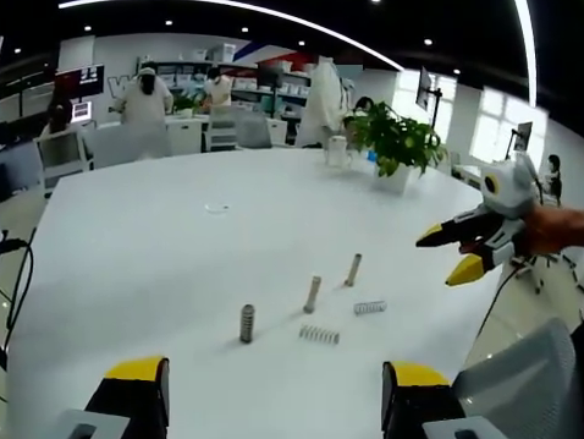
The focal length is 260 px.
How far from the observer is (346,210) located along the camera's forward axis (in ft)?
2.330

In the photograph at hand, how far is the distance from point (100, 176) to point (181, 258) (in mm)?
661

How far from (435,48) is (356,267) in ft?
19.327

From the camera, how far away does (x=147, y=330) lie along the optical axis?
27.0 centimetres

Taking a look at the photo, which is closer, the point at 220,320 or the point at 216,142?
the point at 220,320

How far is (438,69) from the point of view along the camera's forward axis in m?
4.516

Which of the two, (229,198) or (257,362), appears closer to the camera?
(257,362)

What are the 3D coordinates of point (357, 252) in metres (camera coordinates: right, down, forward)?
(0.135, 0.066, 0.519)

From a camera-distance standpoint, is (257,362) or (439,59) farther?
(439,59)

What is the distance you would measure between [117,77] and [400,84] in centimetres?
628.9

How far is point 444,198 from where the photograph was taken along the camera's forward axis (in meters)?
1.070

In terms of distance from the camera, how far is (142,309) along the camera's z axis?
29.7 centimetres

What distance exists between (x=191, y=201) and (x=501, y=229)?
652 millimetres

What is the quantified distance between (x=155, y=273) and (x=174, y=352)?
0.162m

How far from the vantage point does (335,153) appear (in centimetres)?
113.5

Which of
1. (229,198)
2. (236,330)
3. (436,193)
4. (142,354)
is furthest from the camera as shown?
(436,193)

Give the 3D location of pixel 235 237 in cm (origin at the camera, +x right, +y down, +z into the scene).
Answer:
(-11.2, 3.6, 50.3)

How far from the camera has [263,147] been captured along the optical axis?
2601 mm

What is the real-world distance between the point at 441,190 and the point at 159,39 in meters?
5.812

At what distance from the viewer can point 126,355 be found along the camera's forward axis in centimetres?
22.9

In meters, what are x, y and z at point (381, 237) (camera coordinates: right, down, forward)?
(0.215, 0.041, 0.593)

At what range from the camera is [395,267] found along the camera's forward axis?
487mm

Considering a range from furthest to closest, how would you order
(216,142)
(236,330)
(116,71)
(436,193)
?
(116,71), (216,142), (436,193), (236,330)
